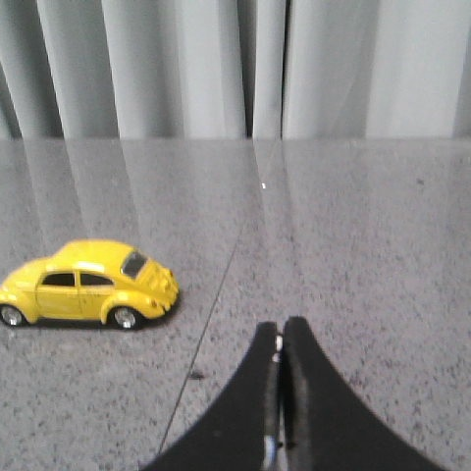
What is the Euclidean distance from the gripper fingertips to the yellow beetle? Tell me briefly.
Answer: The yellow beetle is located 19.2 cm from the end effector's fingertips.
